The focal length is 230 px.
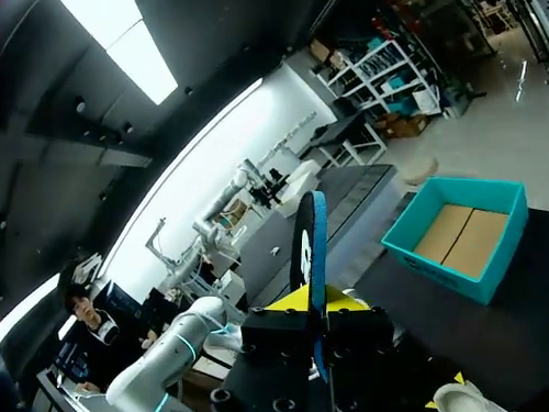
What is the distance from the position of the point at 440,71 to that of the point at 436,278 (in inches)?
126.29

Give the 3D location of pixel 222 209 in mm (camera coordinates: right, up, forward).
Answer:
(-352, -23, 1528)

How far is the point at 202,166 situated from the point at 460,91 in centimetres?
475.7

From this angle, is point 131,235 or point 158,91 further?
point 131,235

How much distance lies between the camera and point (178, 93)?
3.82m

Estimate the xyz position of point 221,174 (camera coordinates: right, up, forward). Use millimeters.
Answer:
(-1094, 632, 4584)

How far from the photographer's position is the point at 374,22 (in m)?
2.09

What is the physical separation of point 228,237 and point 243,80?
10.517 ft

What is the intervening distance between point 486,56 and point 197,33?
5.69m

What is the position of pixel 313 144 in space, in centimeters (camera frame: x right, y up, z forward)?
(73.3, 119.3, 431.7)

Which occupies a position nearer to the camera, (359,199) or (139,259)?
(359,199)

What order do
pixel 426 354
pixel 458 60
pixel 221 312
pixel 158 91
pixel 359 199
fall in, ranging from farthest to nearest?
pixel 458 60
pixel 158 91
pixel 359 199
pixel 221 312
pixel 426 354

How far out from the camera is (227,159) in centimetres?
457.1

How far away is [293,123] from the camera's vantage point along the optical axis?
4.60 m

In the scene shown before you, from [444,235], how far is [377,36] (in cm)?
306.9

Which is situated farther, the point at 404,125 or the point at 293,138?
the point at 293,138

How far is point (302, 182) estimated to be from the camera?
6.582 ft

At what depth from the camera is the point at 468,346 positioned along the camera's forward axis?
312mm

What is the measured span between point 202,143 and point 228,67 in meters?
1.70

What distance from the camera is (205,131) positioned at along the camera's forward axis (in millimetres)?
4351

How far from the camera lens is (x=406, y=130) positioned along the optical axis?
3009 millimetres

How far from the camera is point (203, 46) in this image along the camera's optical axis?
3064 mm

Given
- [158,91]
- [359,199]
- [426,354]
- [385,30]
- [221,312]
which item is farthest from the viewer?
[385,30]
